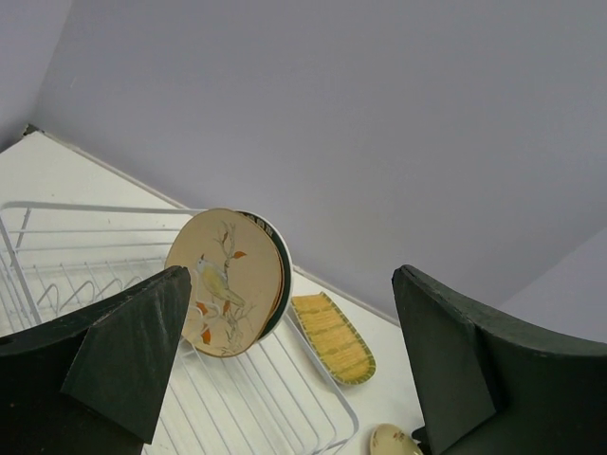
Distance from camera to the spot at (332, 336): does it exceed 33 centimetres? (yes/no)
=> yes
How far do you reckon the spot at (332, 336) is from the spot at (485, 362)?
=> ~71.0 centimetres
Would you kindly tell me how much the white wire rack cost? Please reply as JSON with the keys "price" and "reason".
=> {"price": null, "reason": "The price can't be told from the photo."}
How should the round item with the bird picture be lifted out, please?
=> Gently, by its rim
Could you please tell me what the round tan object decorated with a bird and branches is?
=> It is a plate standing in a wire rack.
